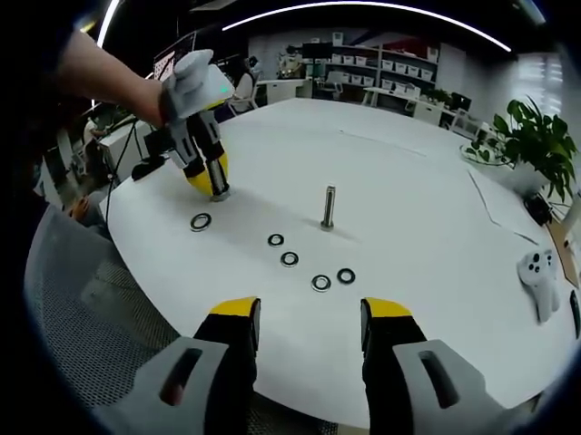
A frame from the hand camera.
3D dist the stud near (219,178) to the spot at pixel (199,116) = 0.10 metres
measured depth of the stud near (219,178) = 0.27 metres
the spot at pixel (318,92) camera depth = 4.04 metres
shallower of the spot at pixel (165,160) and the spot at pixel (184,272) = the spot at pixel (184,272)
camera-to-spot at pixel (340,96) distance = 4.31 metres
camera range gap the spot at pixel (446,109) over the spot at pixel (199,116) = 1.92 metres
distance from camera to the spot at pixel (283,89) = 3.19 metres
